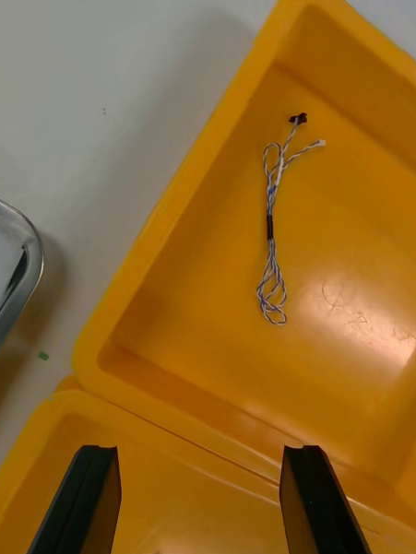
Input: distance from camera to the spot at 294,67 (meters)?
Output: 0.298 meters.
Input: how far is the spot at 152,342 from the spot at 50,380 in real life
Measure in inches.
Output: 3.3 inches.
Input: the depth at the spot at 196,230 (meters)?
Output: 0.295 meters.
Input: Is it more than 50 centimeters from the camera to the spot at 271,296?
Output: No.
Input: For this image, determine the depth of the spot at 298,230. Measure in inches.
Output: 12.3 inches.
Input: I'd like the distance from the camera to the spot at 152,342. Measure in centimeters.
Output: 29.3 centimeters.
